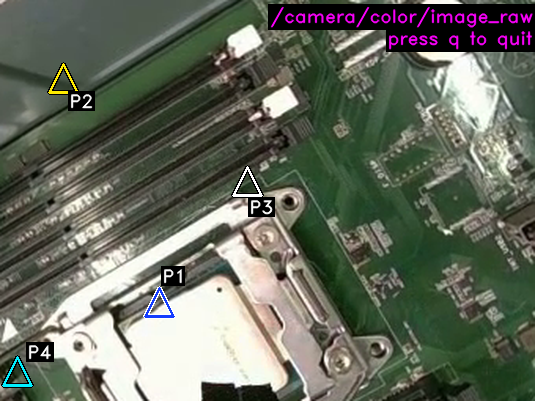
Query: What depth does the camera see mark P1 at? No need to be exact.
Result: 20 centimetres
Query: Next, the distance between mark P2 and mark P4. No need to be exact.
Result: 10 centimetres
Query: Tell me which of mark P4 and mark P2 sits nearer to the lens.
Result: mark P2
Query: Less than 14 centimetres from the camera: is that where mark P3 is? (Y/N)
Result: N
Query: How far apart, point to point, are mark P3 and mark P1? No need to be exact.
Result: 5 centimetres
